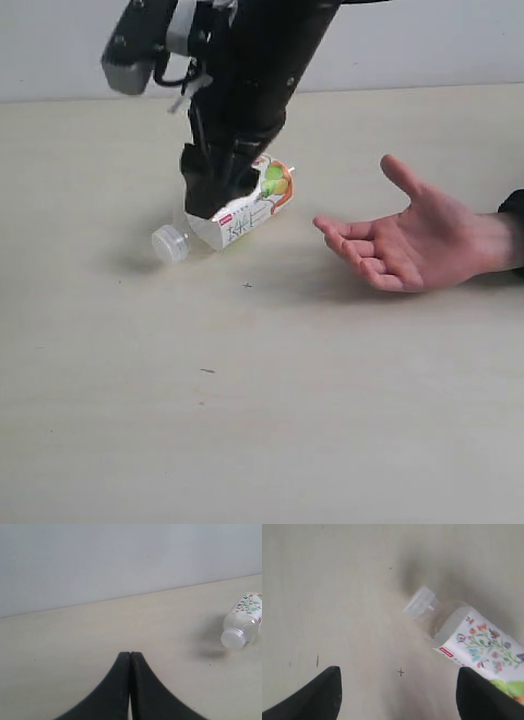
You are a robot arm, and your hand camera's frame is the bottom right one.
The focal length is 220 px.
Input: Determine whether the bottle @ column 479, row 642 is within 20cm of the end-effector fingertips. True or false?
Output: True.
